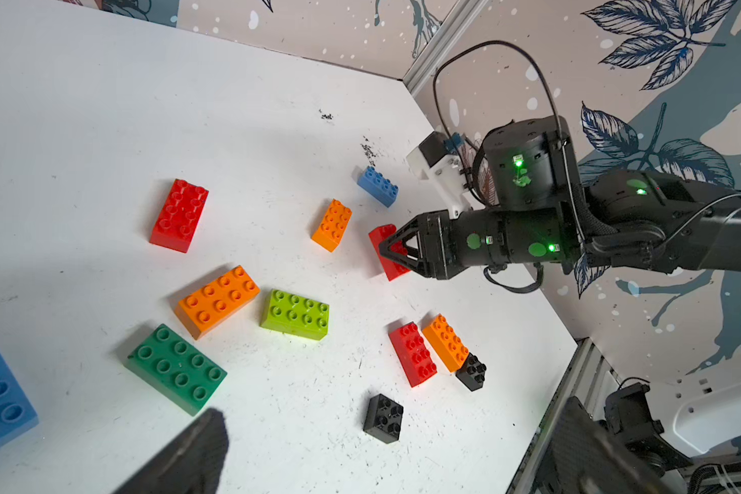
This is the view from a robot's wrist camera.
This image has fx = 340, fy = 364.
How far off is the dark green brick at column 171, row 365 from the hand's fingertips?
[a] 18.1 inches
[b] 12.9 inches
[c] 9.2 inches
[c] 9.2 inches
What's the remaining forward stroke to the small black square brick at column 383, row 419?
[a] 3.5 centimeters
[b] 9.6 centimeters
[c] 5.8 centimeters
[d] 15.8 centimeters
[d] 15.8 centimeters
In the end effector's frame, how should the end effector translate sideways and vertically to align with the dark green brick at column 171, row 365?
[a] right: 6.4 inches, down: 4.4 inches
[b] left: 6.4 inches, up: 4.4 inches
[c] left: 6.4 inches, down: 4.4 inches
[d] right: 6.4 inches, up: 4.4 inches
[c] left: 6.4 inches, down: 4.4 inches
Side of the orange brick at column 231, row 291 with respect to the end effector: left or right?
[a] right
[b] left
[b] left
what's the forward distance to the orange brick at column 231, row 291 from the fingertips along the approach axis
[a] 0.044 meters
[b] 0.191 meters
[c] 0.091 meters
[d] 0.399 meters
[b] 0.191 meters
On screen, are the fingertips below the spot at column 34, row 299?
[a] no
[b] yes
[b] yes
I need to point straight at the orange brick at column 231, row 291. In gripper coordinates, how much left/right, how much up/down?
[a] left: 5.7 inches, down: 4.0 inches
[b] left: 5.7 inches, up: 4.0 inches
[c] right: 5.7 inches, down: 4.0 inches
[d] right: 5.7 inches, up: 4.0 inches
[a] left: 5.7 inches, down: 4.0 inches
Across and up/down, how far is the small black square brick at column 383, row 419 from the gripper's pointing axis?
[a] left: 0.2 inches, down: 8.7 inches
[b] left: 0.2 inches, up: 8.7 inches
[a] left: 0.2 inches, down: 8.7 inches
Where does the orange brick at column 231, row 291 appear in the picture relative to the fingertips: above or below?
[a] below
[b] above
[b] above
